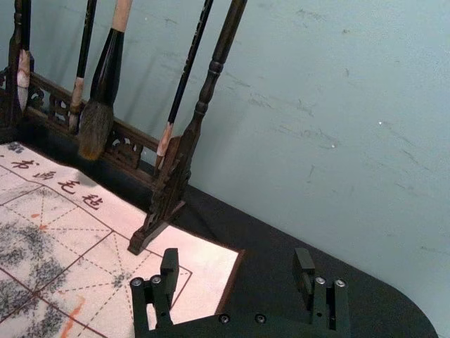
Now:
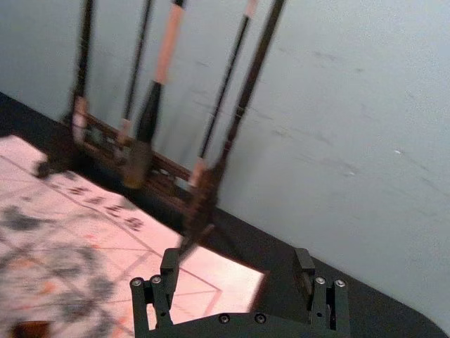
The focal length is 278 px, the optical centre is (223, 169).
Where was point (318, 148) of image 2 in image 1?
[298, 118]
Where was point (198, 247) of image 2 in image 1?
[167, 226]
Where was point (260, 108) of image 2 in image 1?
[236, 72]
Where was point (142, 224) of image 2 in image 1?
[102, 201]
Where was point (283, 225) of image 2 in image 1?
[259, 202]
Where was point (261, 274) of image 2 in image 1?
[237, 254]
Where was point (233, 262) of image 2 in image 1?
[206, 241]
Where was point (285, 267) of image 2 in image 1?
[261, 246]
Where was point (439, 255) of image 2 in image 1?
[413, 229]
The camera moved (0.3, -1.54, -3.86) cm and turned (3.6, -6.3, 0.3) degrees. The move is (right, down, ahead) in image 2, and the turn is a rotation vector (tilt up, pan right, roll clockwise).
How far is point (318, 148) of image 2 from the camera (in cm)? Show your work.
In image 1: (298, 118)
Lens distortion: small
Corrected for the turn = (298, 118) rotated by (-3.6, 6.3, -0.3) degrees = (331, 134)
Disparity in y = 134 − 148 = -14 px
Pixels from centre = 134 − 169 = -35 px
Depth = (focal length × move down − pixels from centre × move ahead) / disparity = (278 × (-1.54) − (-35) × (-3.86)) / (-14) = (-428.12 − 135.1) / (-14) = -563.22 / (-14) = 40.2 cm
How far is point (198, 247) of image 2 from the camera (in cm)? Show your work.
In image 1: (167, 226)
Lens distortion: small
Corrected for the turn = (167, 226) rotated by (-3.6, 6.3, -0.3) degrees = (198, 244)
Disparity in y = 244 − 247 = -3 px, too small to triangulate
Depth ≈ 38.4 cm
